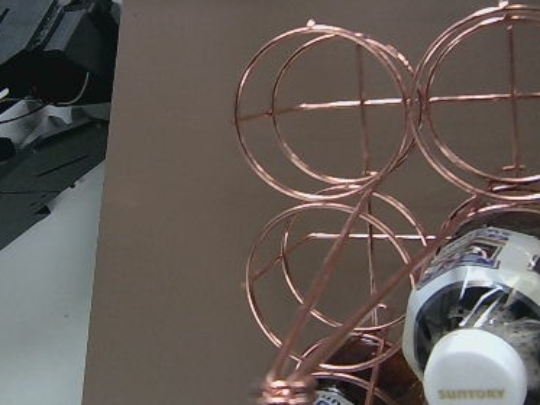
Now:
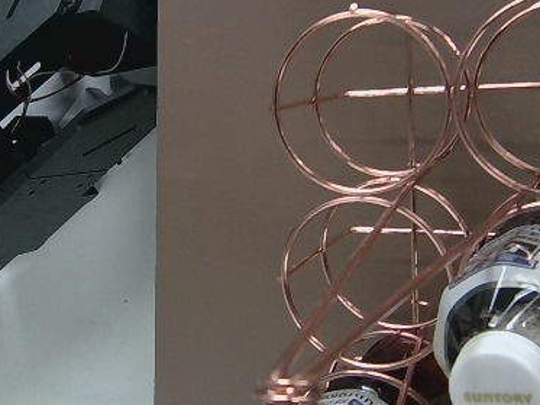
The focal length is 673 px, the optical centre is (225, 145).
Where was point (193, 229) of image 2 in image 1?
[129, 251]
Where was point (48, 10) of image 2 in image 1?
[18, 46]
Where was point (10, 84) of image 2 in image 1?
out of view
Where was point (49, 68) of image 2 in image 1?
[16, 96]
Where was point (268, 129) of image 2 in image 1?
[203, 168]
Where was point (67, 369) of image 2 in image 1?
[4, 376]
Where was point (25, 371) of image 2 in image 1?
out of view
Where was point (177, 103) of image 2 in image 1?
[125, 137]
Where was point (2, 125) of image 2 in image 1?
out of view
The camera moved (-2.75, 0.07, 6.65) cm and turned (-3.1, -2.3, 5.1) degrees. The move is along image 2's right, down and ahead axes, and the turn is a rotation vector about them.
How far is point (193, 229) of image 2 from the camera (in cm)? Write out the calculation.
Match in image 1: (129, 251)
Lens distortion: small
Without the rotation = (129, 251) rotated by (3.1, 2.3, -5.1) degrees = (165, 220)
Disparity in x = 165 - 193 = -28 px
Pixels from centre = 165 - 225 = -60 px
Depth = (focal length × move right - pixels from centre × move ahead) / disparity = (673 × (-2.75) - (-60) × 6.65) / (-28) = (-1850.75 - (-399)) / (-28) = -1451.75 / (-28) = 51.8 cm
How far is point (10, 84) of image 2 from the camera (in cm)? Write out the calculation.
Match in image 1: out of view, so can't triangulate
Depth ≈ 61.7 cm
